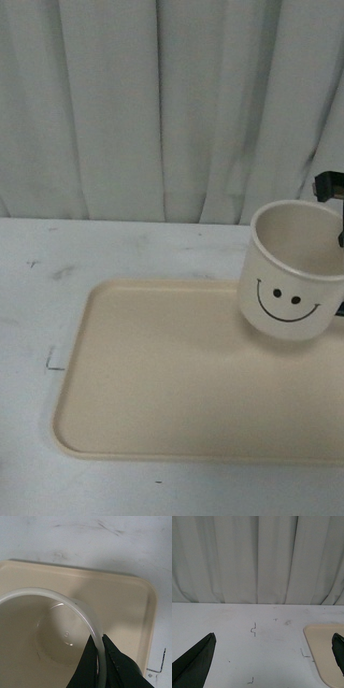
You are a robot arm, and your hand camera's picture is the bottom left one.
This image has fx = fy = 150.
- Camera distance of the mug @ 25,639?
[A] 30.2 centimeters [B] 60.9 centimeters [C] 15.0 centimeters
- [C]
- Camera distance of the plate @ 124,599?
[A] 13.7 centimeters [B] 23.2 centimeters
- [B]
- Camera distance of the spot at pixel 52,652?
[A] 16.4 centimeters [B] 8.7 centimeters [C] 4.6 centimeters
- [A]
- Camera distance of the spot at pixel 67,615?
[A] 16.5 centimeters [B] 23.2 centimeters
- [A]
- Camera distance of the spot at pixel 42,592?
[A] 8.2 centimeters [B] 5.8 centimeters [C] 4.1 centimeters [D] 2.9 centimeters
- [A]
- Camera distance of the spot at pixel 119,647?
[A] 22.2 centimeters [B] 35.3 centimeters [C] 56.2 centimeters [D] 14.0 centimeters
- [A]
